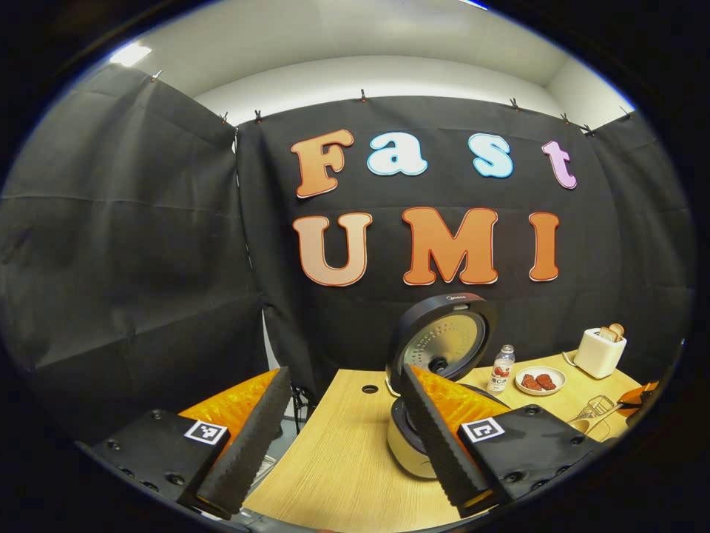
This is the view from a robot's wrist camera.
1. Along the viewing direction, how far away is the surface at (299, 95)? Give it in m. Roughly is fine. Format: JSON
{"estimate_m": 0.90}
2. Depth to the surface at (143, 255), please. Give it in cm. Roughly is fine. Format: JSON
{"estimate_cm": 46}
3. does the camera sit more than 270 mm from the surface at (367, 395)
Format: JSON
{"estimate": true}
